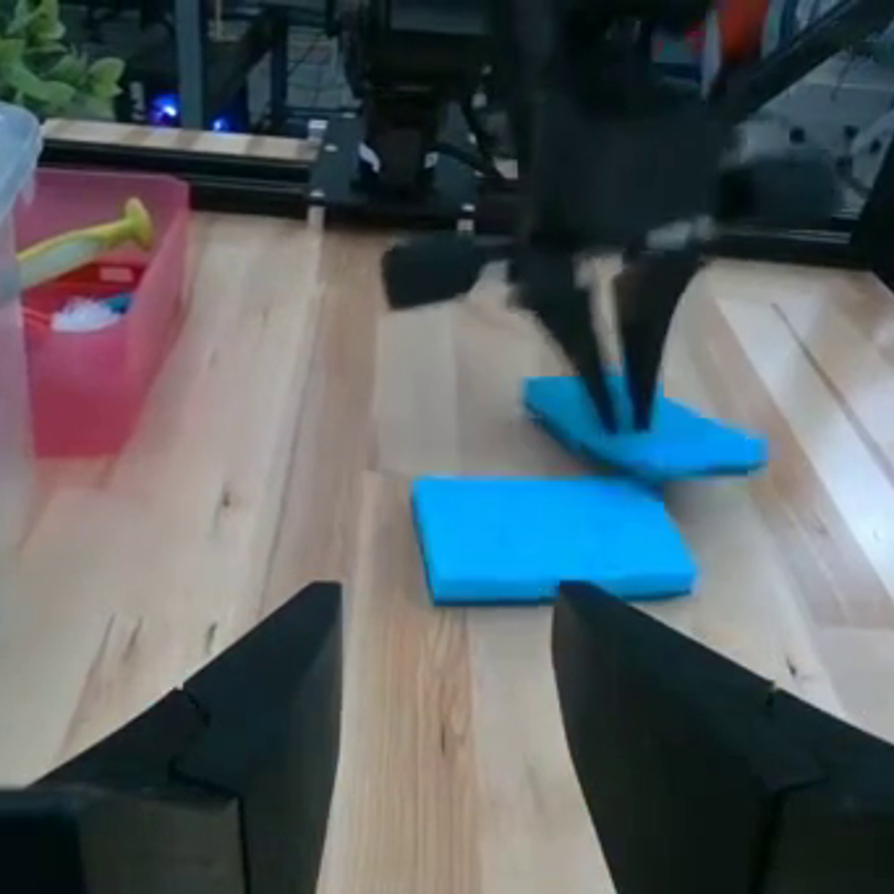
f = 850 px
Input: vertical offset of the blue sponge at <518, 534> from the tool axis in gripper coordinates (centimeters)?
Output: down by 8.2
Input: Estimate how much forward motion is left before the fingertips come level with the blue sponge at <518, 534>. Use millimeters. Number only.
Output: 215
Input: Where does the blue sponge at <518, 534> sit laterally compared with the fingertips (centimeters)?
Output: right by 4.6
